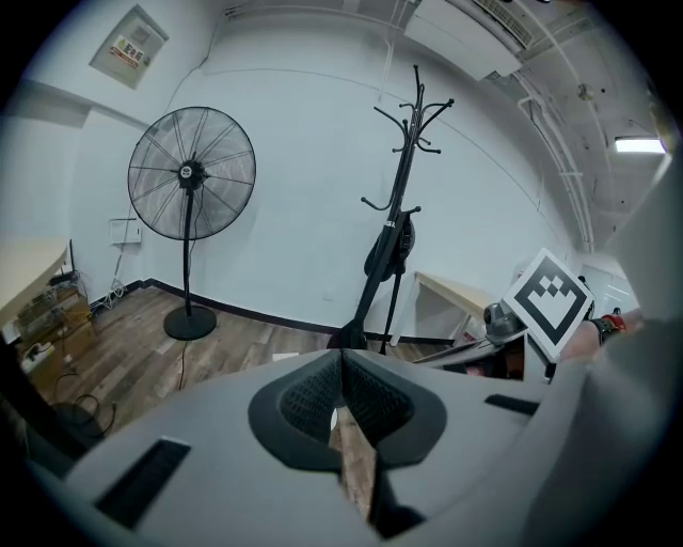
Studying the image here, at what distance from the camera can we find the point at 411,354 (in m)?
1.483

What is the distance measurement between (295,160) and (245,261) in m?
0.870

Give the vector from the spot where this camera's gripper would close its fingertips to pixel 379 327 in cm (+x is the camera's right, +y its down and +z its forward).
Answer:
(37.5, 52.4, 141.1)

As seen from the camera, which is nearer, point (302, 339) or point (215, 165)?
point (215, 165)

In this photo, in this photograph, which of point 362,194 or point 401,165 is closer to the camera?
point 401,165

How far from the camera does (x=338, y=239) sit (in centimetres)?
125.6

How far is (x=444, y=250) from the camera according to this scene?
4.592 feet

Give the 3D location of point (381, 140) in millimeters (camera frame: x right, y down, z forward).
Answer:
(331, -1038, 1086)

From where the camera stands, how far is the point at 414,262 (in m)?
1.389

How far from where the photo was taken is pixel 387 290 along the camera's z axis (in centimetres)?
144.2

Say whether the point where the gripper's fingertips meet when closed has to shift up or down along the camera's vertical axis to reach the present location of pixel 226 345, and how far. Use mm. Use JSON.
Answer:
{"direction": "down", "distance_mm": 491}

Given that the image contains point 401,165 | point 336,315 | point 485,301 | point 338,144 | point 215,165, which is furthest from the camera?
point 336,315

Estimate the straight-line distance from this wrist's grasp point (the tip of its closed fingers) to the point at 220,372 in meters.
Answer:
1.118

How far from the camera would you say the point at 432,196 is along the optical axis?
1.251 meters

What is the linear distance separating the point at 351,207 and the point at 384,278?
71.0 cm

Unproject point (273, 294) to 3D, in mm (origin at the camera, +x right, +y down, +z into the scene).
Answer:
(-562, 214, 1300)

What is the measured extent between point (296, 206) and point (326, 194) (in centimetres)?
24.2

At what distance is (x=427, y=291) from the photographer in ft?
4.932

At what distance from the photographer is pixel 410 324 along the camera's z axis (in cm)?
159.1

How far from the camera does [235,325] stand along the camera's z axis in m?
1.162

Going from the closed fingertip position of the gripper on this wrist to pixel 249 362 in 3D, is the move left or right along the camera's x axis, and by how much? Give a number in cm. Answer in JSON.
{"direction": "left", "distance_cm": 60.6}

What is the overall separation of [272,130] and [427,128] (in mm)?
1323

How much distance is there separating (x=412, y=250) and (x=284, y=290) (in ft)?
3.790

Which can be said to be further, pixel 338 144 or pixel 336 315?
pixel 336 315

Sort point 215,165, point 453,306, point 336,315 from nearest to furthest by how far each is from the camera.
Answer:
point 215,165 < point 336,315 < point 453,306

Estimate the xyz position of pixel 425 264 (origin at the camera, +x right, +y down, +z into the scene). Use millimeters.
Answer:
(789, -42, 1408)

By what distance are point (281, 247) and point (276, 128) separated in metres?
0.940
